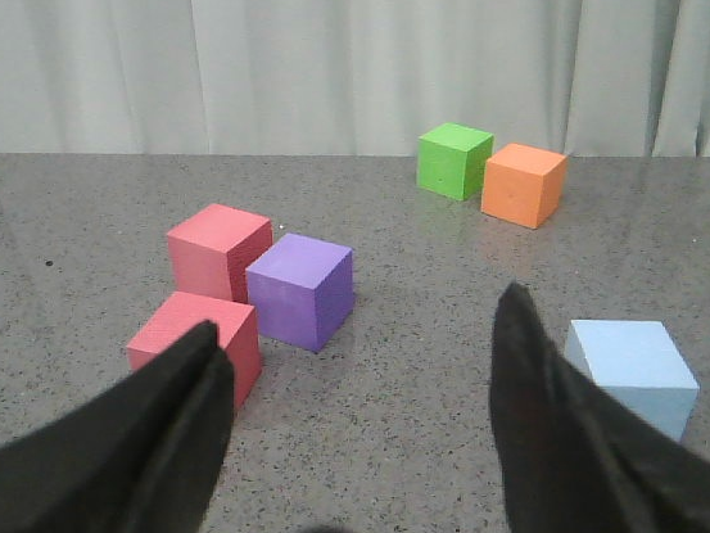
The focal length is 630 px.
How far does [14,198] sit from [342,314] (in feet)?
1.404

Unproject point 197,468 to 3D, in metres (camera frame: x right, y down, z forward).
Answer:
(-0.024, 0.030, 0.099)

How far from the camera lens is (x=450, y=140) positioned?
0.669 metres

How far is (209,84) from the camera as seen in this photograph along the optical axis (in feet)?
2.413

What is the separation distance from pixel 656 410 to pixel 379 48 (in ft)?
1.627

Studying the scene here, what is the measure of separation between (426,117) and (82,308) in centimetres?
43.7

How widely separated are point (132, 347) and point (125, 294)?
0.164 meters

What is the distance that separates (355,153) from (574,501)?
72.2 centimetres

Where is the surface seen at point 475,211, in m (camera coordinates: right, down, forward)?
(0.127, -0.058, 0.658)

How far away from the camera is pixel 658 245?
1.956ft

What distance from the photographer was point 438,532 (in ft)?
1.179

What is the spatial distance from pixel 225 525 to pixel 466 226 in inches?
14.71

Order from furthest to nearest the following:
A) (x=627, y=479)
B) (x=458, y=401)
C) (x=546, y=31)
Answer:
(x=546, y=31)
(x=458, y=401)
(x=627, y=479)

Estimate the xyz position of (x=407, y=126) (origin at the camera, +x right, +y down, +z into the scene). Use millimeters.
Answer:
(64, -171, 760)

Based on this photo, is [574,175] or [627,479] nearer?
[627,479]

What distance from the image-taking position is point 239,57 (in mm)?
717

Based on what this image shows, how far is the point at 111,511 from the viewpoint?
0.248ft

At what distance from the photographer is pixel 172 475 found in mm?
89

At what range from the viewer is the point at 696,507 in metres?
0.067

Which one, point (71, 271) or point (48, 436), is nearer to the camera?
point (48, 436)

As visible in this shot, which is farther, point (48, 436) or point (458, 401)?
point (458, 401)

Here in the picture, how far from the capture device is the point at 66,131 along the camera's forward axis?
78.7 centimetres

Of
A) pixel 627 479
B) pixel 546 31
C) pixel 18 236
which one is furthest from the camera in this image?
pixel 546 31
